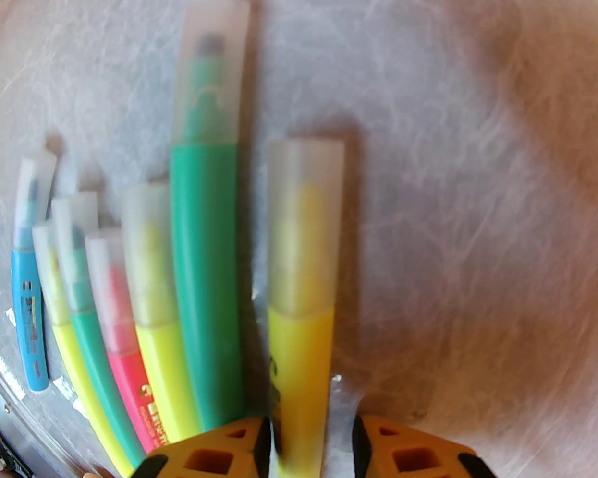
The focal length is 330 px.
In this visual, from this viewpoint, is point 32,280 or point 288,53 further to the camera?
point 32,280

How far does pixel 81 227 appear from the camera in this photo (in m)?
0.080

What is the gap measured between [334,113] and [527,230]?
0.180 ft

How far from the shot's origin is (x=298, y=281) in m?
0.064

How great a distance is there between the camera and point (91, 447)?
13.4 centimetres

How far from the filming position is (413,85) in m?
0.062

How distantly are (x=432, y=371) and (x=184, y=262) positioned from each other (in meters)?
0.070

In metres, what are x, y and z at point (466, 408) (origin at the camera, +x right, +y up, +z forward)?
(0.052, -0.051, 0.079)

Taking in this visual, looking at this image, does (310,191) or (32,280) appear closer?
(310,191)

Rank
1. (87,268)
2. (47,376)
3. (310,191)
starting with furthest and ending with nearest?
1. (47,376)
2. (87,268)
3. (310,191)

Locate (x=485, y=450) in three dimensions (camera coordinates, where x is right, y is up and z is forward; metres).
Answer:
(0.068, -0.076, 0.082)

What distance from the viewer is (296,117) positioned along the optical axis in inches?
2.72

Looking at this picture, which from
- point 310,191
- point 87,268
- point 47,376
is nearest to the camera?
point 310,191

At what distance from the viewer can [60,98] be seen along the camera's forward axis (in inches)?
3.11

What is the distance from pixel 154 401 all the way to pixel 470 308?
0.100 m

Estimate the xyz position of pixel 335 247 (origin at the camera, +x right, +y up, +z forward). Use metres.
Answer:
(0.008, -0.002, 0.067)

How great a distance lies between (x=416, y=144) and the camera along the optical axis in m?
0.066

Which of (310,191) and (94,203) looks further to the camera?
(94,203)

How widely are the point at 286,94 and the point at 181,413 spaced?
0.093 meters

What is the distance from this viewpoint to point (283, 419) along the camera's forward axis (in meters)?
0.074

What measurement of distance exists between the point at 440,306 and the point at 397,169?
0.115 ft

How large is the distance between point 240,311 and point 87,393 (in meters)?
0.077

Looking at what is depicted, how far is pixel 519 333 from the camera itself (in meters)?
0.070
